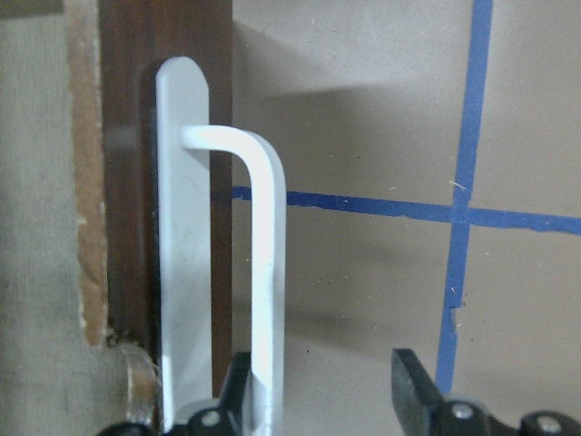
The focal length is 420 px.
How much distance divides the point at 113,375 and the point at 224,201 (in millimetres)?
101

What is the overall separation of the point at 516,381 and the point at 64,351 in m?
0.242

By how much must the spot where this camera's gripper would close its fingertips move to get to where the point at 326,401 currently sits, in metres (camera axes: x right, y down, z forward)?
(0.012, 0.069, 0.132)

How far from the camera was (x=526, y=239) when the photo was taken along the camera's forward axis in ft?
0.749

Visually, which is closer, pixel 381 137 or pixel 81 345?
pixel 81 345

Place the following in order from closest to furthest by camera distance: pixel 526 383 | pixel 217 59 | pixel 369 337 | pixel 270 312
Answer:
pixel 270 312, pixel 217 59, pixel 526 383, pixel 369 337

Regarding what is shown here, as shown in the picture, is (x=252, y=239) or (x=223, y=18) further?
(x=223, y=18)

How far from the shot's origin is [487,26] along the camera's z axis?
22.5 centimetres

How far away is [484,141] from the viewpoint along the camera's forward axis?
0.760ft

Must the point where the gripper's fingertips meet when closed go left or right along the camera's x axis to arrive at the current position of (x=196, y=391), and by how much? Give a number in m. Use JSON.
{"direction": "left", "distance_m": 0.048}

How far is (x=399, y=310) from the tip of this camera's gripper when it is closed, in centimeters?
11.6

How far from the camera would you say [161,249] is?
5.72 inches

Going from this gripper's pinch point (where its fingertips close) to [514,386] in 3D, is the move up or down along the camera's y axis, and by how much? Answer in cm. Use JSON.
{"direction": "down", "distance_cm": 3.8}

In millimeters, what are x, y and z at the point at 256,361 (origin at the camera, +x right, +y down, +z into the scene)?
(-12, 48, 142)

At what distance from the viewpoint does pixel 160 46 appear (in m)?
0.142

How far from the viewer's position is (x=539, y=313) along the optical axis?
0.753 ft

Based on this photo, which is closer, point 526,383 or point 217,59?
point 217,59

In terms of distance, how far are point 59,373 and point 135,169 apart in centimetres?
13.3

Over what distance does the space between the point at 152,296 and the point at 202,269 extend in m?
0.024

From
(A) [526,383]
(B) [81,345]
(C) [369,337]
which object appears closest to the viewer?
(B) [81,345]

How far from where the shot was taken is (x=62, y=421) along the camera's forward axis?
0.680 ft

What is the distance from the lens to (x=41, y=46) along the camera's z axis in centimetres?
19.3

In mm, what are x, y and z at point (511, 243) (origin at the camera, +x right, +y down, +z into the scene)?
(120, 14, 232)

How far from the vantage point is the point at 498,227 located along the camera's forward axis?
0.766 ft

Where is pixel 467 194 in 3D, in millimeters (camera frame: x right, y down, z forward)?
(99, -13, 239)

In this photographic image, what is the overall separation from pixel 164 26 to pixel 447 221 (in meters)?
0.180

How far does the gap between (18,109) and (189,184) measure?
0.111 meters
